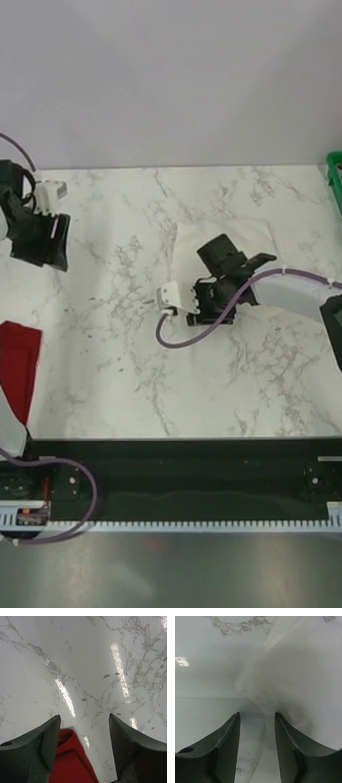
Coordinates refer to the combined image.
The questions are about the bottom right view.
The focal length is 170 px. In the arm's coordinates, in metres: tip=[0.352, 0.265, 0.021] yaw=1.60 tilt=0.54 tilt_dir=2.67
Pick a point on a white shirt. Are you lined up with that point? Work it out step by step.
White shirt: at (328, 677)
Going straight down, the gripper lands at: (254, 713)
Error right in the picture ≈ 0.074 m
Error up in the picture ≈ 0.030 m
Picture right, in the arm's axes = (cos(yaw), sin(yaw)) = (cos(1.60), sin(1.60)) = (-0.029, 1.000)
Picture up, in the arm's axes = (-sin(yaw), cos(yaw)) = (-1.000, -0.029)
Move = error right × picture right + error up × picture up = 0.074 × (-0.029, 1.000) + 0.030 × (-1.000, -0.029) = (-0.032, 0.073) m
Target = tip + move = (0.352, 0.265) + (-0.032, 0.073) = (0.320, 0.338) m
Distance to move = √((-0.032)² + 0.073²) = 0.080 m
Lined up (within 0.02 m)? 0.080 ≥ 0.02, so no
